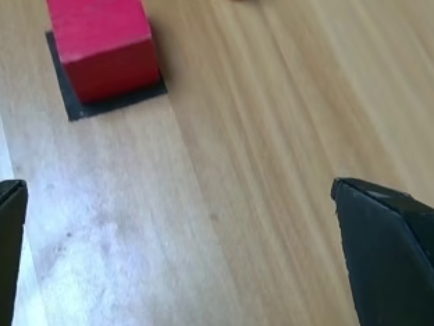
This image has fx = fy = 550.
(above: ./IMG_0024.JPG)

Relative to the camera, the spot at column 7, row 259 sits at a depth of 10 centimeters.
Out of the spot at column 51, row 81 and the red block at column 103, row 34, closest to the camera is the red block at column 103, row 34.
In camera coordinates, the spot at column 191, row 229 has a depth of 24 centimeters.
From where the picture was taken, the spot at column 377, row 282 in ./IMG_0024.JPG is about 11 centimeters away.
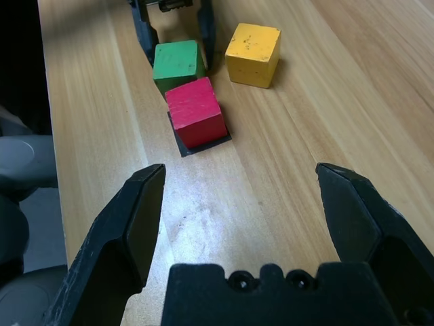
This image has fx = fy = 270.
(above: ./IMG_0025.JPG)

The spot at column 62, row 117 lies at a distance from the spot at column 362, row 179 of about 29 centimeters.
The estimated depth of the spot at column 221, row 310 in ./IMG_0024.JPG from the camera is 23 centimeters.
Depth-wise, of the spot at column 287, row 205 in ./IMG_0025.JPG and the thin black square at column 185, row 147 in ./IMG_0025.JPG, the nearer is the spot at column 287, row 205 in ./IMG_0025.JPG.
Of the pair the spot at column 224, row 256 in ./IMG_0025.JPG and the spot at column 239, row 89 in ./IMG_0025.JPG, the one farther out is the spot at column 239, row 89 in ./IMG_0025.JPG.
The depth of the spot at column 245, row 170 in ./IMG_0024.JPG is 25 centimeters.
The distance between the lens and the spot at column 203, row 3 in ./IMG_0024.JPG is 28 centimeters.
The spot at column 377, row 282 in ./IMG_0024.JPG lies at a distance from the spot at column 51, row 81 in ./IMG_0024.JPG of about 20 centimeters.
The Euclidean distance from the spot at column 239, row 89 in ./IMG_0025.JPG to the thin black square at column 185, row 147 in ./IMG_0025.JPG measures 8 centimeters.
